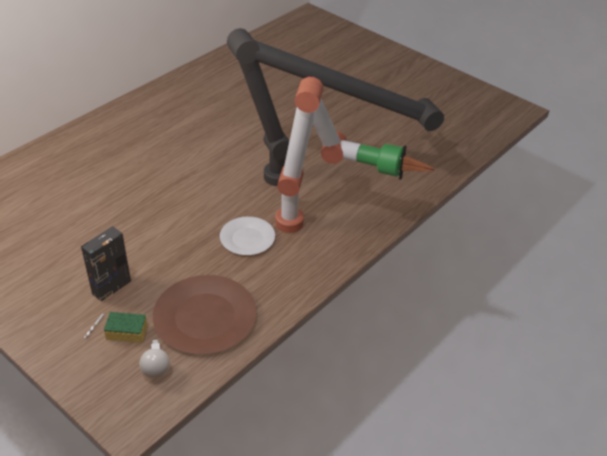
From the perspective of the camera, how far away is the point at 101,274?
72.32 inches

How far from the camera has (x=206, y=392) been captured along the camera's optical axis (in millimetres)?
1706

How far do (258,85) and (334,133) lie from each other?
24.0 cm

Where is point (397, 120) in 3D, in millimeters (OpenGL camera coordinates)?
(306, 349, -2493)

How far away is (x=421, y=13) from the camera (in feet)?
14.308

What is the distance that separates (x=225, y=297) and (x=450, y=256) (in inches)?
50.68

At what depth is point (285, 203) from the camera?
6.686ft

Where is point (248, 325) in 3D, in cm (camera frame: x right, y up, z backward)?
(-13.2, -23.2, -183.2)

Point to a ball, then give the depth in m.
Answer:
(155, 363), 1.686 m

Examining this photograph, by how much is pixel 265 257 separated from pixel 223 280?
14.2cm

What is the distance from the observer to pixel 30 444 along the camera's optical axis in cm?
230.5

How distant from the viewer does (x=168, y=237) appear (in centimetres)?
206.3

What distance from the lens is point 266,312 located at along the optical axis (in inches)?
74.09

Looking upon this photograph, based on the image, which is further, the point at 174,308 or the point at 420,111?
the point at 420,111

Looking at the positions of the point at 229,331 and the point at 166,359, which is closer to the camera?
the point at 166,359

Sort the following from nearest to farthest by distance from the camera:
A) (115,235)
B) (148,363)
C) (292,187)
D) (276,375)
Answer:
(148,363) < (115,235) < (292,187) < (276,375)

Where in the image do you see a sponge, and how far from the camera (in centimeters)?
[125, 327], 178.5 centimeters

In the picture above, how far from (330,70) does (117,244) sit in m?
0.688

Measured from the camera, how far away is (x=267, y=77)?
2.655 metres
